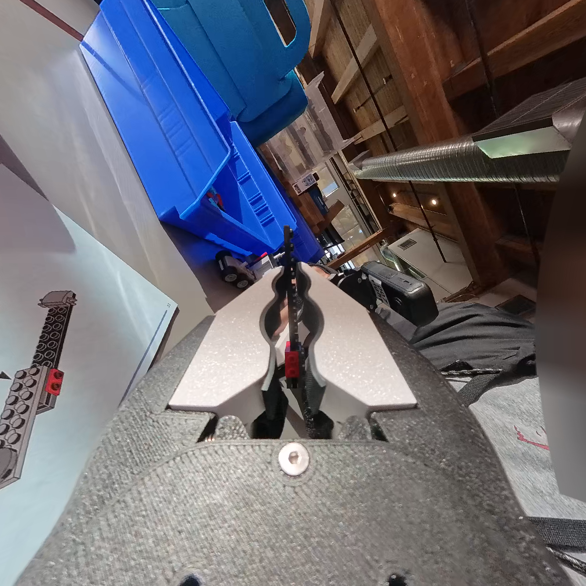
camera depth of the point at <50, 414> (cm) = 10.0
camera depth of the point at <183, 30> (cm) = 47.7
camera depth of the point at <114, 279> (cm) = 16.4
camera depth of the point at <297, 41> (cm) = 48.7
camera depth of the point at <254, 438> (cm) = 19.3
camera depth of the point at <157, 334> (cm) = 17.0
